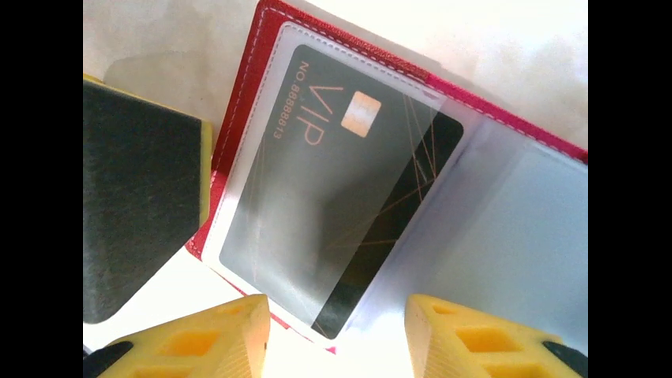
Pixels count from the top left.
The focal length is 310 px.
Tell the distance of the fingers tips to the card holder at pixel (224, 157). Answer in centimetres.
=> 7.2
